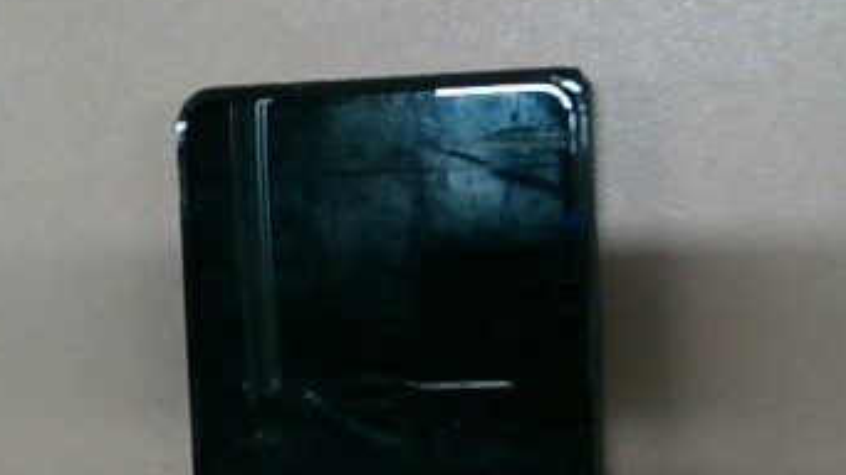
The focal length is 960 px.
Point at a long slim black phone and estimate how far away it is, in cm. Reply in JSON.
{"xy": [392, 273], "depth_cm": 15.6}
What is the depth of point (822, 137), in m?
0.154
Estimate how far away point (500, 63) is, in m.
0.161
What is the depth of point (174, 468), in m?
0.176
